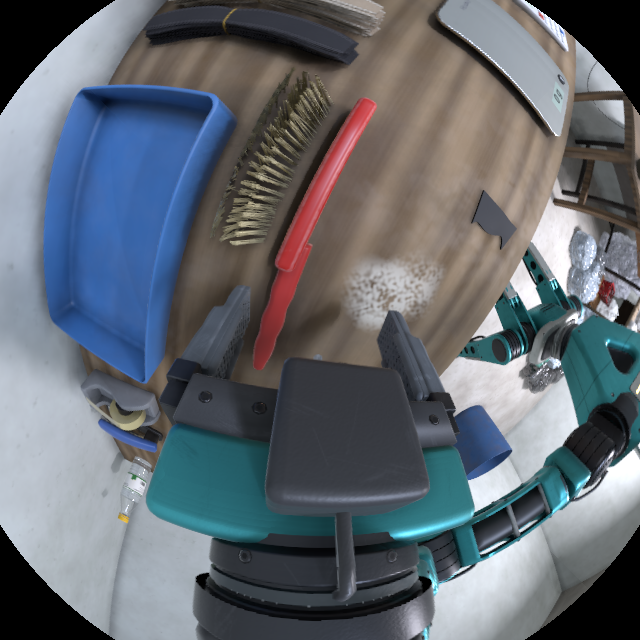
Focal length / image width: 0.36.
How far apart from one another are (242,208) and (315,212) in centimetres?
6.4

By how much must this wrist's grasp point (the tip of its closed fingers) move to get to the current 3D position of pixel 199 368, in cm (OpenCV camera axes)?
(-4.7, 2.3, -7.6)

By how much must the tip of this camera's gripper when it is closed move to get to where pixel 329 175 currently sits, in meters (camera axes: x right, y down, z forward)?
(0.008, -0.101, -0.015)

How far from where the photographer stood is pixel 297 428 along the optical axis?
4.0cm

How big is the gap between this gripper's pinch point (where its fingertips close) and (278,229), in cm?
9.4

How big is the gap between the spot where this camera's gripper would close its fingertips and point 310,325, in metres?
0.088

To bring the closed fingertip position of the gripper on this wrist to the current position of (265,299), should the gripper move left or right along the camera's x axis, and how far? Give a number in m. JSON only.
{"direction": "left", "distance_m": 0.054}

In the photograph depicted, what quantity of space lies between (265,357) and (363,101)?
250mm

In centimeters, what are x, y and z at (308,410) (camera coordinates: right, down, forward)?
(-0.2, 1.8, 4.3)

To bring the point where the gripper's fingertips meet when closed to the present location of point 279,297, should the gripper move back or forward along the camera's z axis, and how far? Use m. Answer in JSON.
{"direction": "forward", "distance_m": 0.038}

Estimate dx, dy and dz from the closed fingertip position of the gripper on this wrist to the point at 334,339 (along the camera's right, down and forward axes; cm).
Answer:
(1.8, 2.6, 9.8)

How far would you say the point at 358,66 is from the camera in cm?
11.4

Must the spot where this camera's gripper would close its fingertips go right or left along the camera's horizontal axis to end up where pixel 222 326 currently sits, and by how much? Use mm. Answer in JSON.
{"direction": "left", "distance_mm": 47}

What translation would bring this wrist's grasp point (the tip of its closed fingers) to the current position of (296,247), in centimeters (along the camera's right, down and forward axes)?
(-1.7, -5.2, 1.1)

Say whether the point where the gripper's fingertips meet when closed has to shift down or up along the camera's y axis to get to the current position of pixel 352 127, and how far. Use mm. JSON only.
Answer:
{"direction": "up", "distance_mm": 136}

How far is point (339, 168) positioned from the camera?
142 mm

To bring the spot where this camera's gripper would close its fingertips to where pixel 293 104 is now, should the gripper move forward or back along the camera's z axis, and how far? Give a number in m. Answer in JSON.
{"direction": "back", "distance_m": 0.041}

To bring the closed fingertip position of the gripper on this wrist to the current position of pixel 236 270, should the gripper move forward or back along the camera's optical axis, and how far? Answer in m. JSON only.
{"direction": "forward", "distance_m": 0.053}

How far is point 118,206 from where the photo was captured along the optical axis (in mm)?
157
